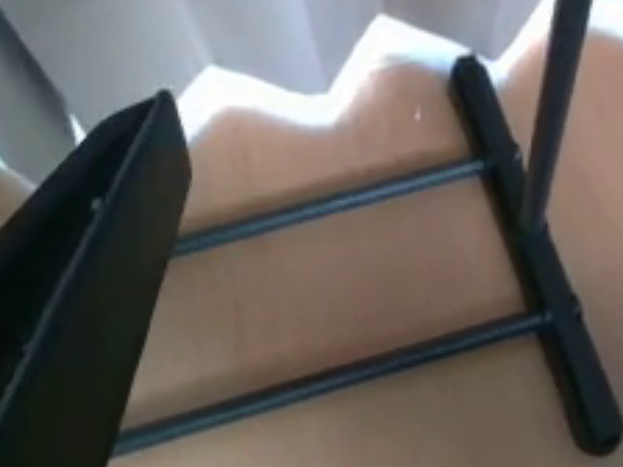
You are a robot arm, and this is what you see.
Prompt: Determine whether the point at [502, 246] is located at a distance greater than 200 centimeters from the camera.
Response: No.

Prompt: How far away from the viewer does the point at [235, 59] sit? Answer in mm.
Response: 890

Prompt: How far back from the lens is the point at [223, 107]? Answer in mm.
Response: 959

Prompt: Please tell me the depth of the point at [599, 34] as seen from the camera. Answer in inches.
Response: 37.4

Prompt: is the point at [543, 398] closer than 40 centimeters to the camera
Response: No.

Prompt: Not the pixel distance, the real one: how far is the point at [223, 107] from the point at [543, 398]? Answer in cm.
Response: 43.4

